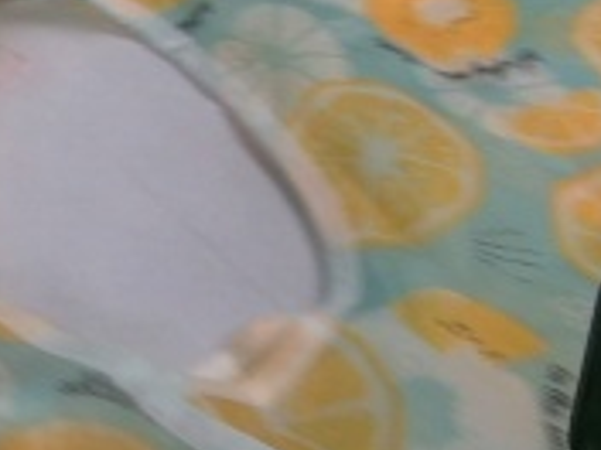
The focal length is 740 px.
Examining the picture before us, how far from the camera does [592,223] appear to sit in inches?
7.83

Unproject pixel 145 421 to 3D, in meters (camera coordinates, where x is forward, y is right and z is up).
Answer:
(0.115, -0.025, -0.031)

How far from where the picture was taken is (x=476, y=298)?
0.576ft

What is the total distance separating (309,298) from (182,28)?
0.097 meters

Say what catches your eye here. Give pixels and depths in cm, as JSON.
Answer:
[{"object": "tote bag", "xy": [438, 161], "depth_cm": 20.3}]

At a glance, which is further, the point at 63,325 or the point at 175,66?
the point at 175,66

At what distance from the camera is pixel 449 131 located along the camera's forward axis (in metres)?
0.212

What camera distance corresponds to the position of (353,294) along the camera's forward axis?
0.178m

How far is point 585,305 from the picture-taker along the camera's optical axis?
179 mm

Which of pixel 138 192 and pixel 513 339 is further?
pixel 138 192

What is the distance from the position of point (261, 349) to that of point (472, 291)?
4.9 centimetres

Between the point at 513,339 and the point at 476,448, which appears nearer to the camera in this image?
the point at 476,448

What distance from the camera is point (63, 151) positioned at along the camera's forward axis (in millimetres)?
206

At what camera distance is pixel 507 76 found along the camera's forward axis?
0.765ft

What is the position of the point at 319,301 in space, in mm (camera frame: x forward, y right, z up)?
(182, 4, -18)

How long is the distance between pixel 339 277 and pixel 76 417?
8.4 cm

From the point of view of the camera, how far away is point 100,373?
0.119 m

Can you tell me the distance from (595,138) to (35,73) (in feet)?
0.526
